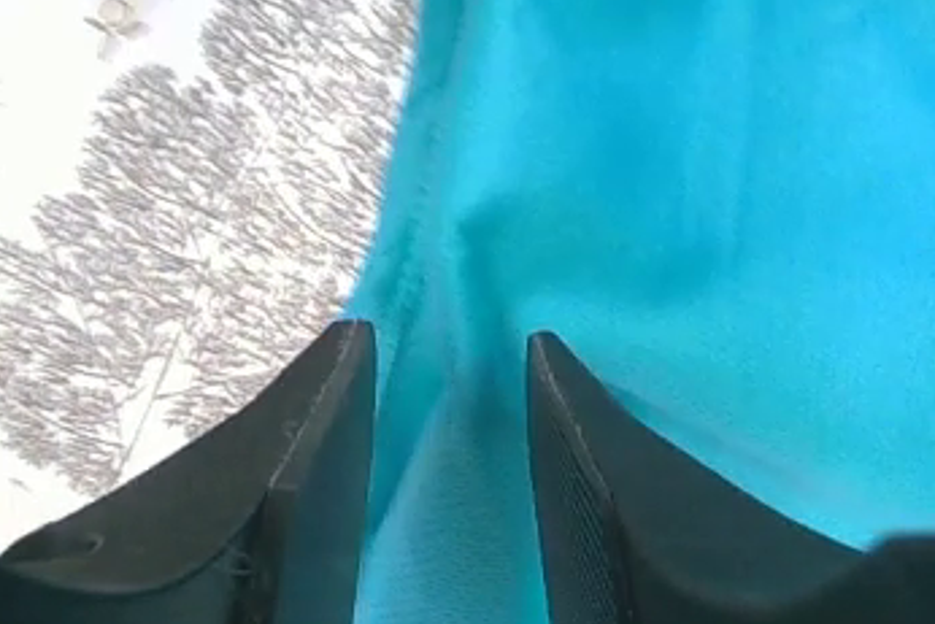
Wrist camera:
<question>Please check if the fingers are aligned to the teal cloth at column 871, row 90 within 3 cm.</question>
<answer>no</answer>
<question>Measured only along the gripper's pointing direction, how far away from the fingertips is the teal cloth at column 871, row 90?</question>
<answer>51 mm</answer>
